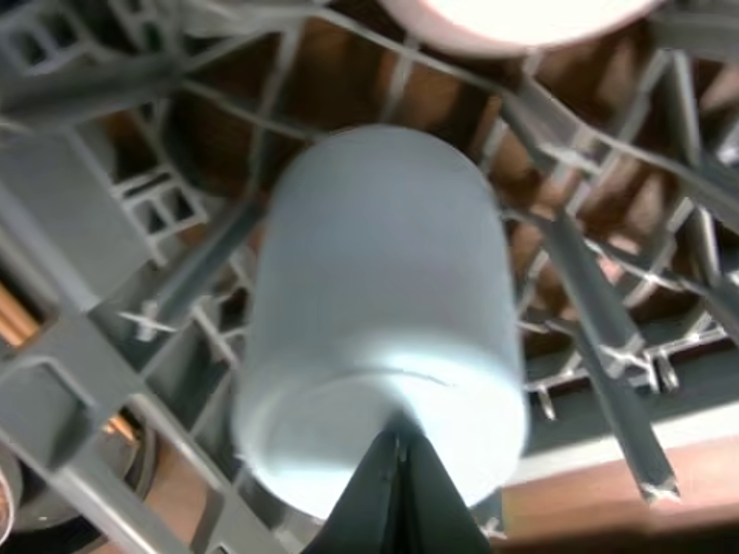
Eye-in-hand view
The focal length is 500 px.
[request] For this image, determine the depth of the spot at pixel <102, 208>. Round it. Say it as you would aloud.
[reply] Seven inches
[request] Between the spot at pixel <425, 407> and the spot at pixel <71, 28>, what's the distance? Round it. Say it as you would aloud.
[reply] Seven inches
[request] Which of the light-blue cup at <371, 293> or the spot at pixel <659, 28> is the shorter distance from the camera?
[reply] The light-blue cup at <371, 293>
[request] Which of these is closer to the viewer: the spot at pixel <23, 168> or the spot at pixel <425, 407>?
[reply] The spot at pixel <425, 407>
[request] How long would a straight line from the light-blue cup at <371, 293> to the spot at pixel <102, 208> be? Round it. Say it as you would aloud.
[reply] Six inches
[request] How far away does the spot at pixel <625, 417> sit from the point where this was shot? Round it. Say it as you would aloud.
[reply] Six inches
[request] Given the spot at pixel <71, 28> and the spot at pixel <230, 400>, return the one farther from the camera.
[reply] The spot at pixel <230, 400>
